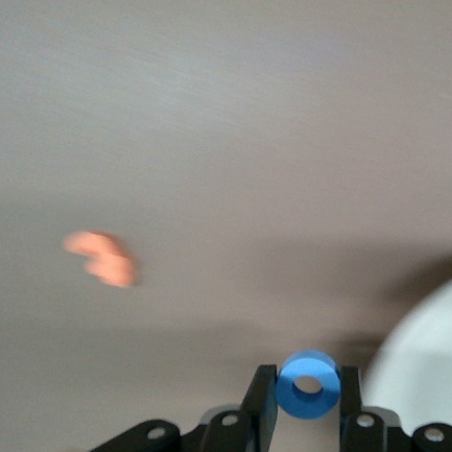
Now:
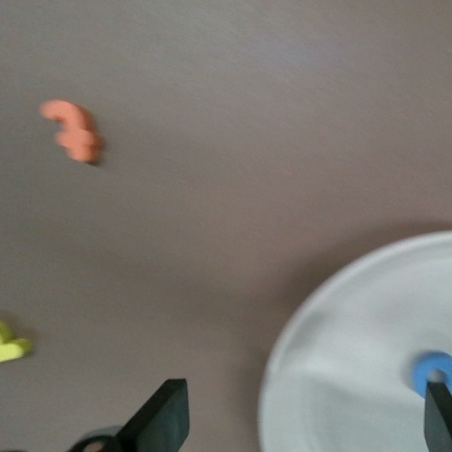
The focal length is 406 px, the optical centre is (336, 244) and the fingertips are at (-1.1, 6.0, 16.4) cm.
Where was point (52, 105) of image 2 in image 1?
[77, 239]
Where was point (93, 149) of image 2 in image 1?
[130, 272]
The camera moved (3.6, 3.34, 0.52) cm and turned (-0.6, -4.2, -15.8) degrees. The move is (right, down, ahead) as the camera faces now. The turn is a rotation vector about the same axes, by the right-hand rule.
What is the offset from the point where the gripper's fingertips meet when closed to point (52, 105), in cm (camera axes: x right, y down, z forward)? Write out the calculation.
Same point in image 1: (77, 239)
Lens distortion: small
With the camera's turn undone = (77, 239) rotated by (0.6, 4.2, 15.8) degrees = (128, 172)
Disparity in x = 128 - 52 = 76 px
Pixels from centre = 128 - 336 = -208 px
Depth = (focal length * move right - pixels from centre * move ahead) / disparity = (406 * 3.6 - (-208) * 0.52) / 76 = (1461.6 - (-108.16)) / 76 = 1569.76 / 76 = 20.7 cm
Right of the camera: about -14.7 cm
Down from the camera: about -7.2 cm
From the fingertips = (right, down, depth) - fingertips = (-14.7, -7.2, 20.7) - (-1.1, 6.0, 16.4) = (-13.6, -13.2, 4.3) cm
Between the fingers? no
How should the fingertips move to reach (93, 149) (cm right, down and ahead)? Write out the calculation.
Same point in image 1: (130, 272)
Lens distortion: small
With the camera's turn undone = (130, 272) rotated by (0.6, 4.2, 15.8) degrees = (167, 216)
Disparity in x = 167 - 93 = 74 px
Pixels from centre = 167 - 336 = -169 px
Depth = (focal length * move right - pixels from centre * move ahead) / disparity = (406 * 3.6 - (-169) * 0.52) / 74 = (1461.6 - (-87.88)) / 74 = 1549.48 / 74 = 20.9 cm
Right of the camera: about -12.7 cm
Down from the camera: about -5.0 cm
From the fingertips = (right, down, depth) - fingertips = (-12.7, -5.0, 20.9) - (-1.1, 6.0, 16.4) = (-11.6, -11.0, 4.5) cm
Between the fingers? no
